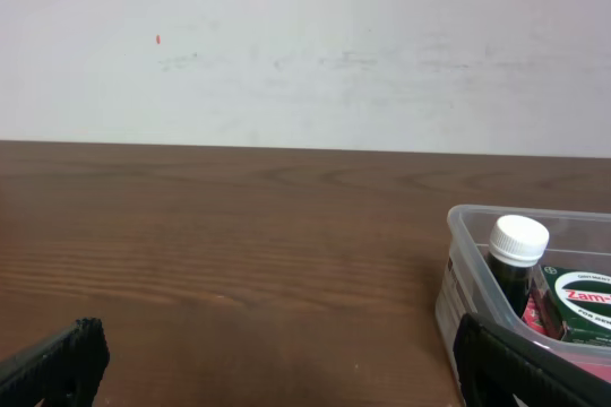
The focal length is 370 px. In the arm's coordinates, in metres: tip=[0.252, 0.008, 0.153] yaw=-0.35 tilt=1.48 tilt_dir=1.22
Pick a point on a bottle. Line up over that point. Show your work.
Bottle: at (519, 235)
Going straight down, the gripper lands: below the picture
Offset right in the picture ≈ 0.151 m
Offset up in the picture ≈ 0.116 m
Picture right, in the arm's axes = (cos(yaw), sin(yaw)) = (cos(-0.35), sin(-0.35)) = (0.939, -0.343)
Picture up, in the arm's axes = (-sin(yaw), cos(yaw)) = (0.343, 0.939)
Move = offset right · picture right + offset up · picture up = 0.151 · (0.939, -0.343) + 0.116 · (0.343, 0.939) = (0.182, 0.057) m
Goal = tip + move = (0.252, 0.008) + (0.182, 0.057) = (0.434, 0.065) m
Length of the move = √(0.182² + 0.057²) = 0.191 m
Lined up to begin with (within 0.02 m)? 0.191 ≥ 0.02, so no
